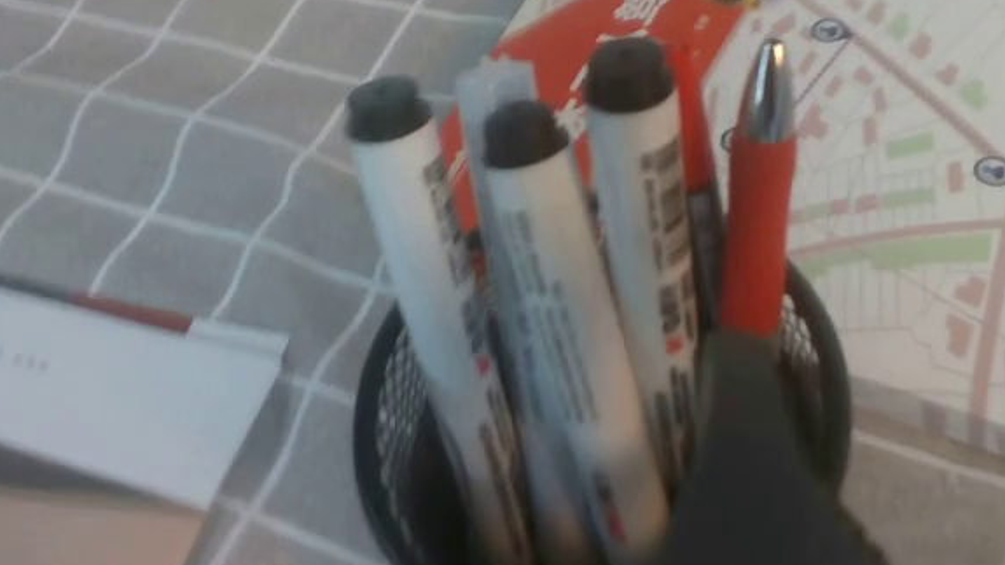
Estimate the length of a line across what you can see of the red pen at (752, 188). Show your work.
Physical size ~ 1.1 cm
Opposite edges: (729, 187), (790, 190)
Apparent size = sqrt((790 - 729)**2 + (190 - 187)**2) = 61 px
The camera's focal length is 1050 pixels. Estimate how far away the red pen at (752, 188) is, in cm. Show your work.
Distance from the camera = focal length * physical size / apparent size = 1050 * 1.1 / 61 = 18.9 cm
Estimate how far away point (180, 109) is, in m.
0.408
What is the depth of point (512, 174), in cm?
18.6
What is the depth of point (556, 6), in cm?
38.2
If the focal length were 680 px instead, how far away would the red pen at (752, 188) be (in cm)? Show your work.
Distance from the camera = focal length * physical size / apparent size = 680 * 1.1 / 61 = 12.3 cm
